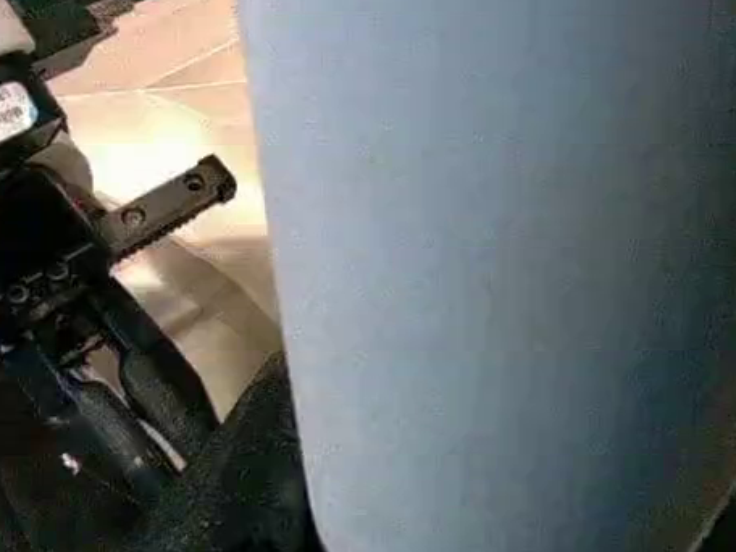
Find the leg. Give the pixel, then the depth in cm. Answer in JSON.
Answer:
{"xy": [547, 283], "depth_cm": 4.5}

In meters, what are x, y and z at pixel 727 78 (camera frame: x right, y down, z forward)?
(0.021, -0.012, 0.036)

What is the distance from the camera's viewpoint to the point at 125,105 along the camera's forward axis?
44.8cm

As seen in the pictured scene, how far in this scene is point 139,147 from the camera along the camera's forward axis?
1.402 feet

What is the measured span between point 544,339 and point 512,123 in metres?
0.017

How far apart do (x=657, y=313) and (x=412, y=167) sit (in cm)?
2.1

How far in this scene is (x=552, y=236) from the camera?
43 millimetres

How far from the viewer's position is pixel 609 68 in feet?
0.123

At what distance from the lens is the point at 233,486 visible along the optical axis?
0.072 meters

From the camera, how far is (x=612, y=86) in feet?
0.124

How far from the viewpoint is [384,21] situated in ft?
0.135

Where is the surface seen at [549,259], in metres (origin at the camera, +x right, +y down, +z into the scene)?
(0.013, -0.001, 0.044)

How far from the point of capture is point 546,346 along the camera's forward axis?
47 millimetres

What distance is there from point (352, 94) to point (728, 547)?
63mm
